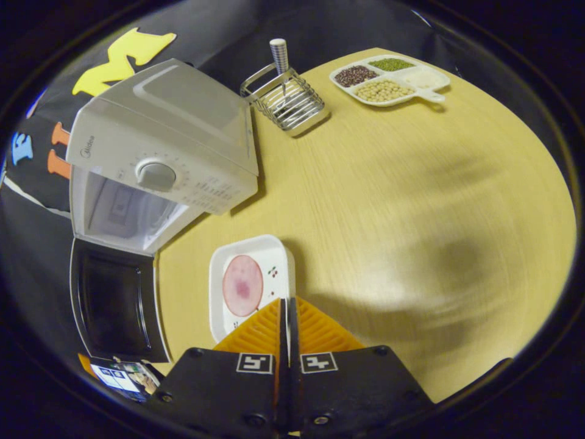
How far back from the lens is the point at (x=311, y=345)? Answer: Maybe 7.9 cm.
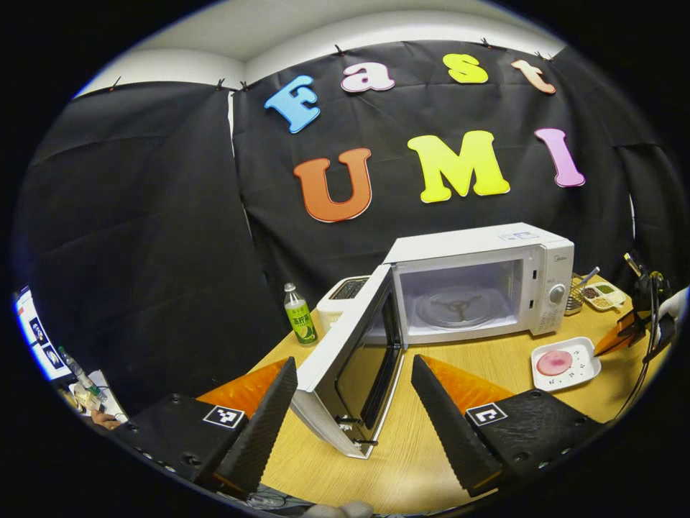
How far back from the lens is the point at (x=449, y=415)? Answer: Maybe 7.1 cm.
